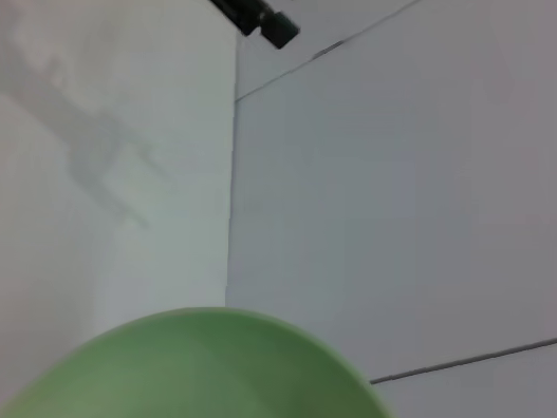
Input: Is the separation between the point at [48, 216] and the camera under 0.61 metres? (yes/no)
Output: yes
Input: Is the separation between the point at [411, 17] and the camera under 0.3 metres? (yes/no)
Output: no
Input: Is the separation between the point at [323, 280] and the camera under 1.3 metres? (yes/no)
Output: yes
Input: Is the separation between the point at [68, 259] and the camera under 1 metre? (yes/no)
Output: yes
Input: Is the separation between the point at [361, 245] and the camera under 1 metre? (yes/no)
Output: yes
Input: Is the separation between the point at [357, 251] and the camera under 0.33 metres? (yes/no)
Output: no
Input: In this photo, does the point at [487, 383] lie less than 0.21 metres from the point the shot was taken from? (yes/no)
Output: no
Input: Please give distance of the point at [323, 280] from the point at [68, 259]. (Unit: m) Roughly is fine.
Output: 0.22
